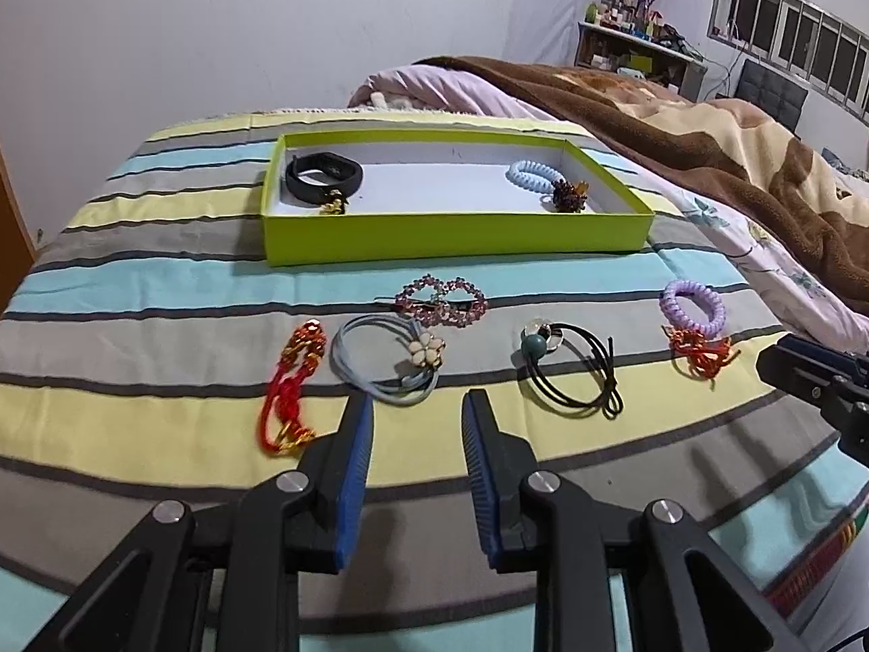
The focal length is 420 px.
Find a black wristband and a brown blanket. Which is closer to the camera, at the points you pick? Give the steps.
Black wristband: pixel (337, 167), depth ≈ 31.9 cm
Brown blanket: pixel (719, 148), depth ≈ 62.2 cm
Depths: 31.9 < 62.2
Closer: black wristband
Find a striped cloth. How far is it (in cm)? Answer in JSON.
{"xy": [115, 386], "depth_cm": 16.1}
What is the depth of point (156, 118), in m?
0.993
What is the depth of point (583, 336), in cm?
20.9
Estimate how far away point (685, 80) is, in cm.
170.5
